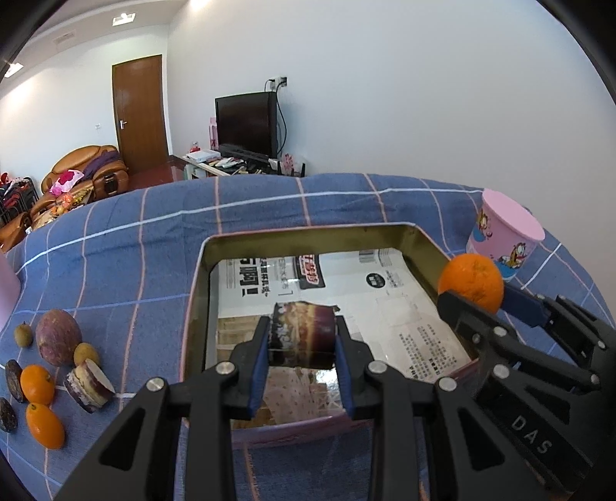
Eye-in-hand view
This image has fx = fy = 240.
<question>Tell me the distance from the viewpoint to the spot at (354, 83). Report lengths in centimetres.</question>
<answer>90.0</answer>
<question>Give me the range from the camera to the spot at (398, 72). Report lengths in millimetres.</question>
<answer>719</answer>
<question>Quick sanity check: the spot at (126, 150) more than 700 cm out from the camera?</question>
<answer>no</answer>
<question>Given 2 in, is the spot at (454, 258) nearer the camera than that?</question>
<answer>no</answer>
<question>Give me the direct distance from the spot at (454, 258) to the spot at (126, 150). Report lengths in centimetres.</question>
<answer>435.8</answer>
